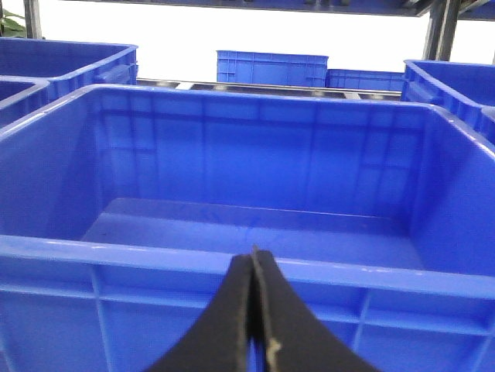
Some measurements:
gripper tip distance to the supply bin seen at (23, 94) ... 16.4 inches
